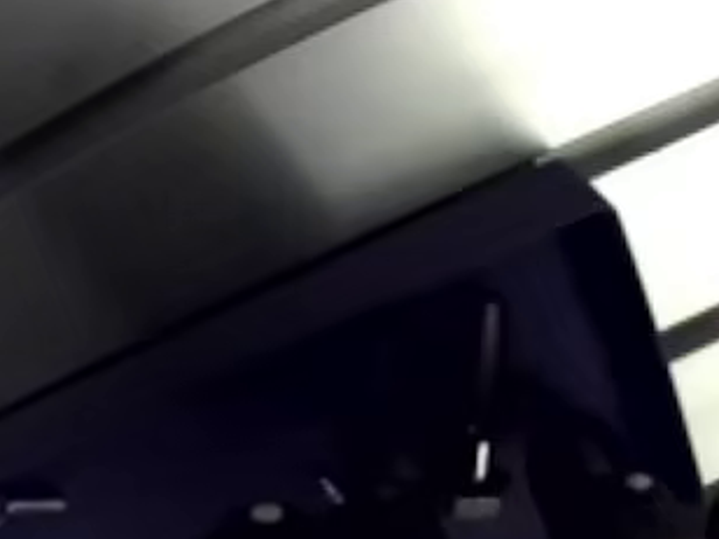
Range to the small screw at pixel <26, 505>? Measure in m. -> about 0.185 m
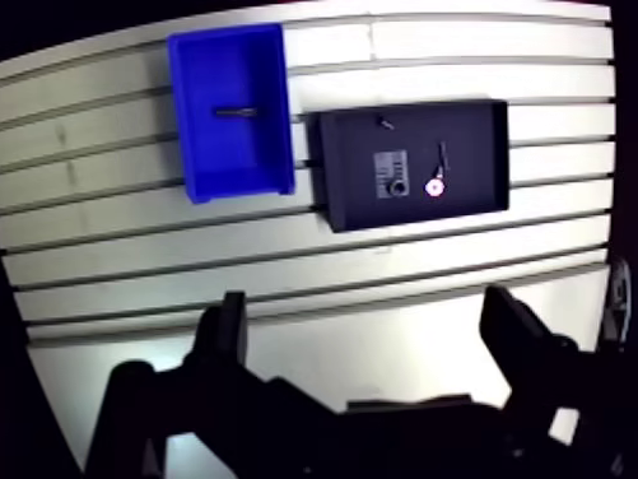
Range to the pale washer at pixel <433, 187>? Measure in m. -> about 0.536 m
